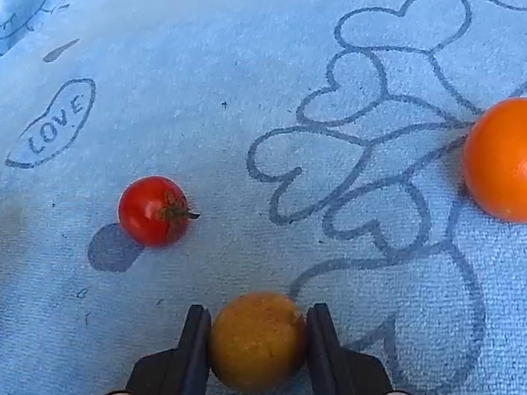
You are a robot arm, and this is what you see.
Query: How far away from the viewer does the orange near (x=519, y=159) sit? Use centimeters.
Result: 11.7
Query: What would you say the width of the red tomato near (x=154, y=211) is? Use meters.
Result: 0.028
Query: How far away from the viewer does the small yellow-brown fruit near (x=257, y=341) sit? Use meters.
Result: 0.106
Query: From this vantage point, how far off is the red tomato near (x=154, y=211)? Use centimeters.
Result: 16.2
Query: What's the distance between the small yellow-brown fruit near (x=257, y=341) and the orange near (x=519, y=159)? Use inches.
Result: 3.5
